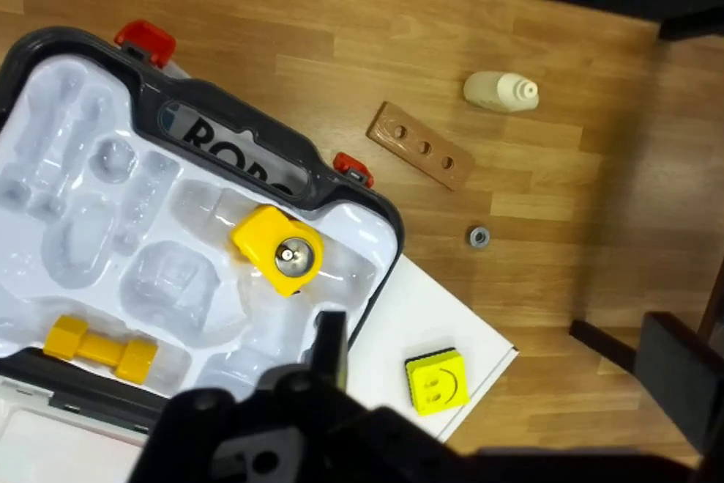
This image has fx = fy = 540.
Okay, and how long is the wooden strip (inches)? 4.8 inches
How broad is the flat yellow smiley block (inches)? 2.1 inches
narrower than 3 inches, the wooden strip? yes
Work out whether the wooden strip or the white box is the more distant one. the wooden strip
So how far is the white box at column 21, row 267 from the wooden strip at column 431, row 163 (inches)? 14.7 inches
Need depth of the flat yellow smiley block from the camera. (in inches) 19.1 inches
